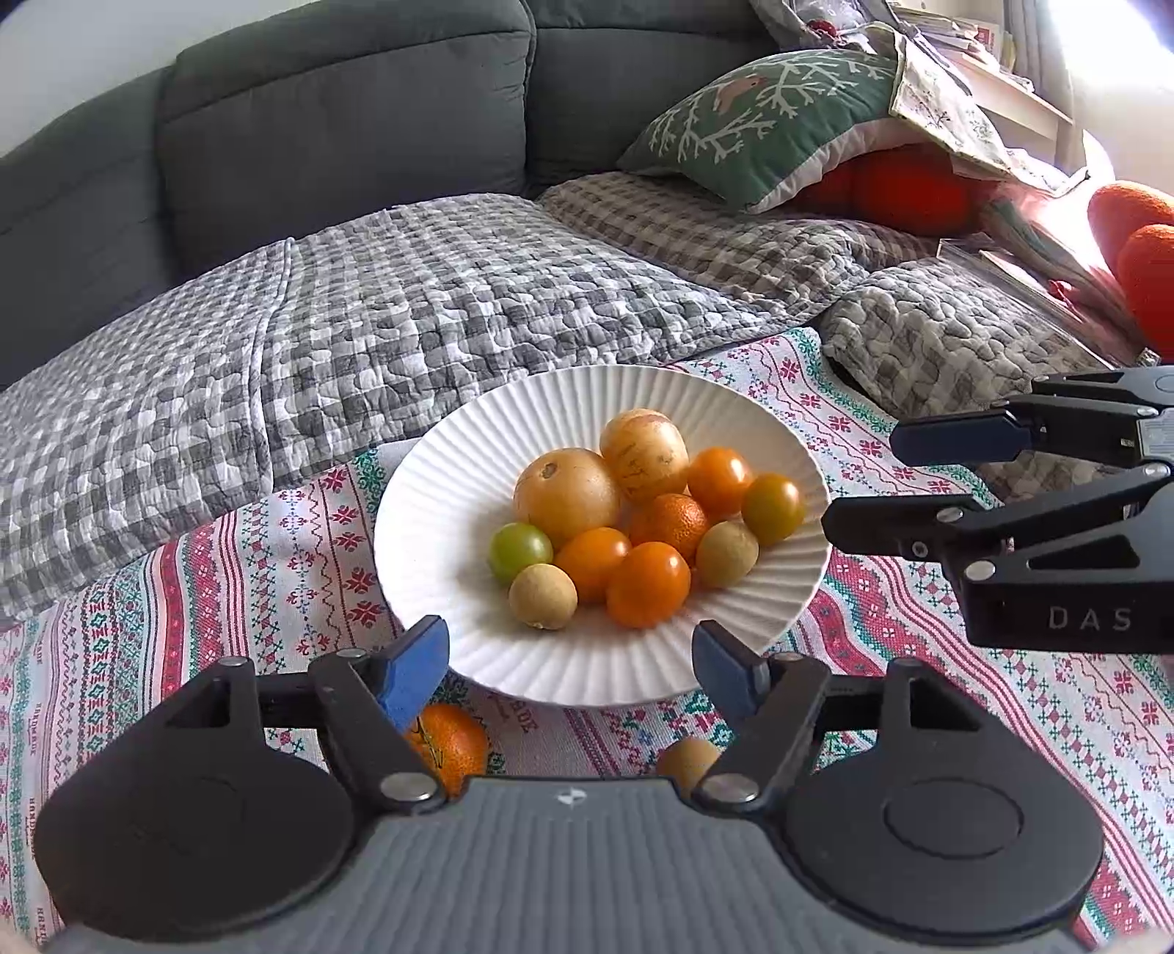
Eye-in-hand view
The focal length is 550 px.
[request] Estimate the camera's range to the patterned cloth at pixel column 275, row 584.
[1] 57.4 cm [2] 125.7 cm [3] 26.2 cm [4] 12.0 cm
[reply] 3
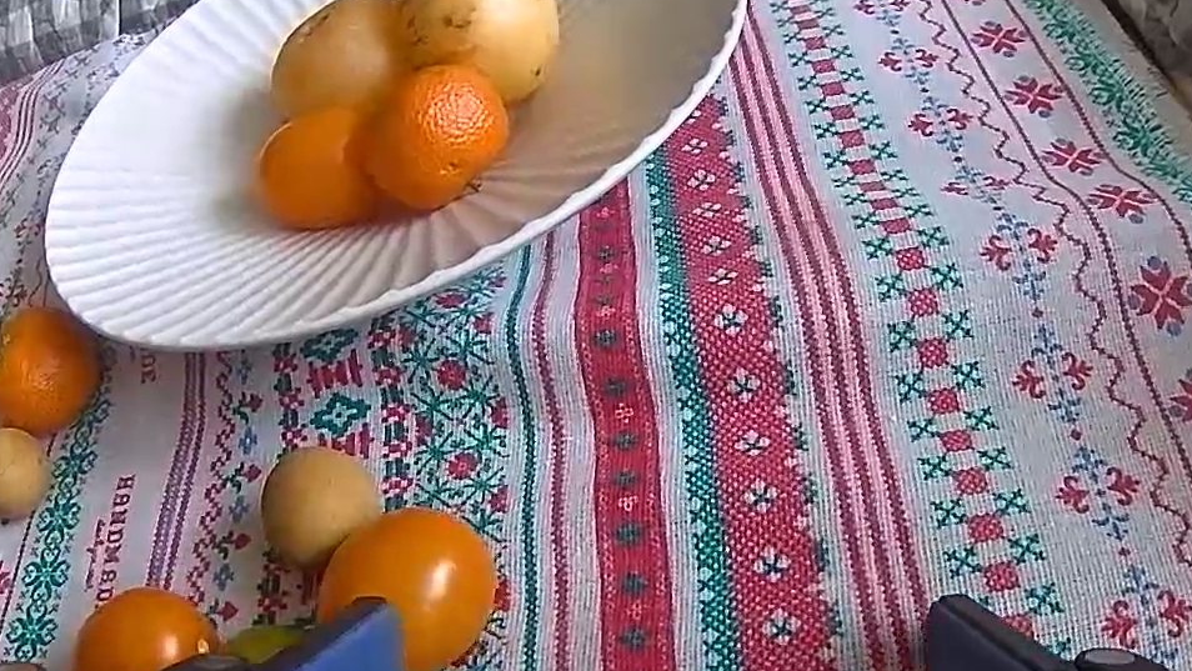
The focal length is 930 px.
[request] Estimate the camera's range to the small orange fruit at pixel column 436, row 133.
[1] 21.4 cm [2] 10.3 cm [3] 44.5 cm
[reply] 1
